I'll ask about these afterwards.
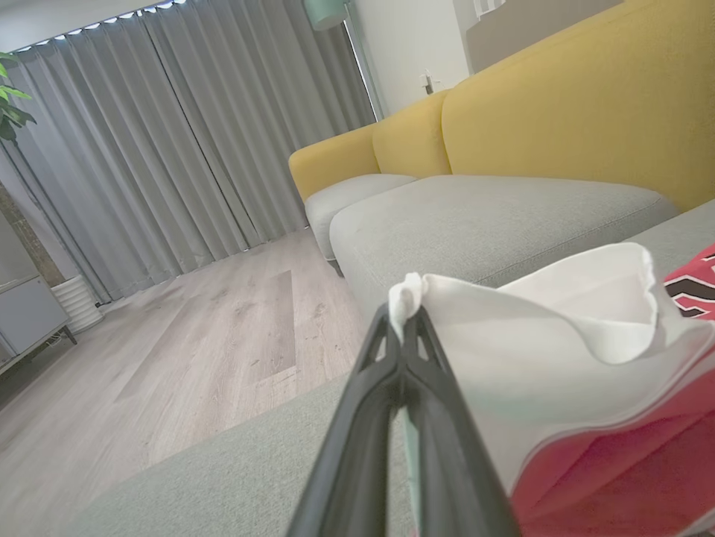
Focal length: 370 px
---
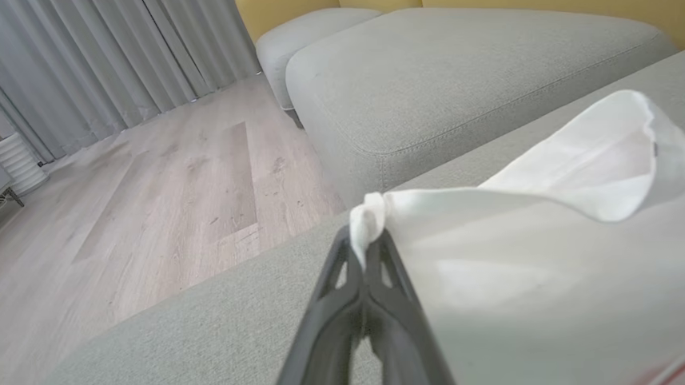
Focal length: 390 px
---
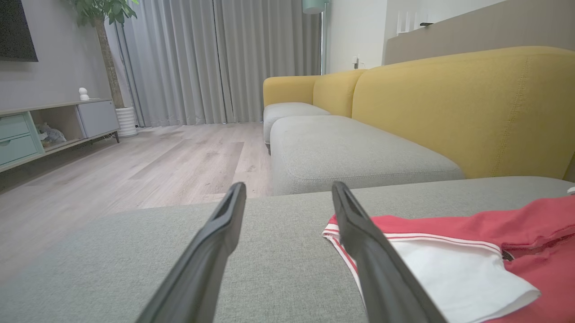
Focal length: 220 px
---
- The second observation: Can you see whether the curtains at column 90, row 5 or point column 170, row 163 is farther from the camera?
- the curtains at column 90, row 5
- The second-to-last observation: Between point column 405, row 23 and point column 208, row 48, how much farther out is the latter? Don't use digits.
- two hundred twelve centimetres
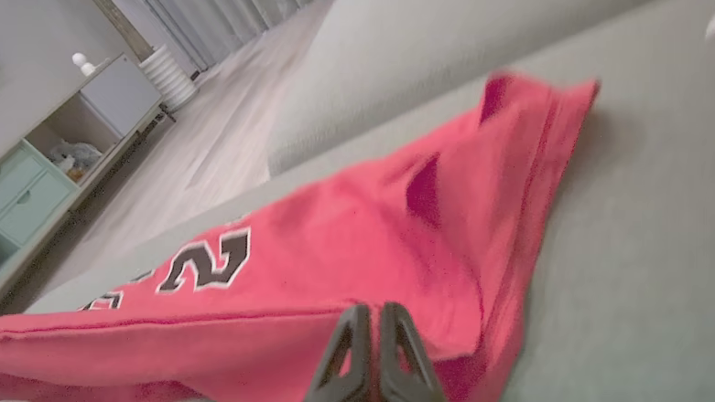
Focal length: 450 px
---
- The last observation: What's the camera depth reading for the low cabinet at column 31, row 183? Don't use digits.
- two hundred twelve centimetres
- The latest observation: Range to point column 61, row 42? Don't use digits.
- two hundred ninety-five centimetres
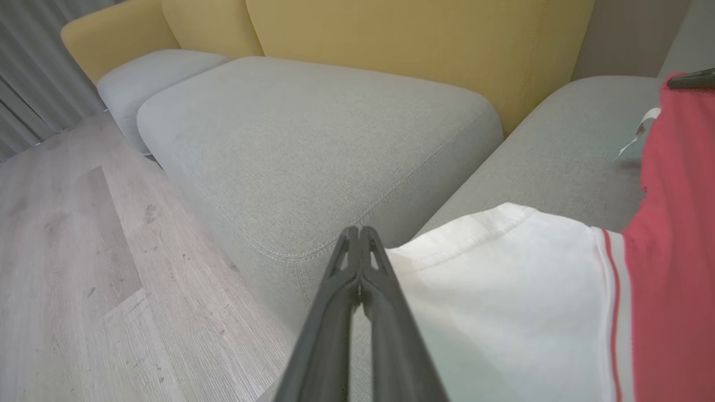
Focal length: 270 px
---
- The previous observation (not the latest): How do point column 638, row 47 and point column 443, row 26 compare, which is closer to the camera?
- point column 638, row 47
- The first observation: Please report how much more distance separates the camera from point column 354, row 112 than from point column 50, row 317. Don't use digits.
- one hundred ten centimetres
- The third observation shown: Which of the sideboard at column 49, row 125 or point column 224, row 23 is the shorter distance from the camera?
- the sideboard at column 49, row 125
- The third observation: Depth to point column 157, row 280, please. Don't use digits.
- twenty-three centimetres
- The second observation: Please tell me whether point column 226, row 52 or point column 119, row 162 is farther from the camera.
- point column 226, row 52
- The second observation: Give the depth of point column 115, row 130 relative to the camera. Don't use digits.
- three hundred thirty-two centimetres
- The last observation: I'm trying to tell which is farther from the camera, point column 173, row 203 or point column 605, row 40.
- point column 173, row 203
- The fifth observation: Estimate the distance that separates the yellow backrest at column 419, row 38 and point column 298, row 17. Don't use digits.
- forty-eight centimetres
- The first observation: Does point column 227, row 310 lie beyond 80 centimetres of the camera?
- yes
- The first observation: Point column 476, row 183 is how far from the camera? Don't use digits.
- one hundred six centimetres
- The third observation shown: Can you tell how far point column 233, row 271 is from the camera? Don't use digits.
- twenty-four centimetres
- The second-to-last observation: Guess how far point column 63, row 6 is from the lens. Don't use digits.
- three hundred seven centimetres
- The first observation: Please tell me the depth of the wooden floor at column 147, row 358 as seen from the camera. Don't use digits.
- one hundred seventy-four centimetres
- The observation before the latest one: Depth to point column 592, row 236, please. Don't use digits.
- eighteen centimetres
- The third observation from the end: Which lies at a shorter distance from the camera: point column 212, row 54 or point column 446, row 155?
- point column 446, row 155
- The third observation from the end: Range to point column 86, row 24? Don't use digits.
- two hundred thirty-three centimetres
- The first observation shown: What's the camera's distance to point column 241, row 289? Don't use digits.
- two hundred twenty-seven centimetres
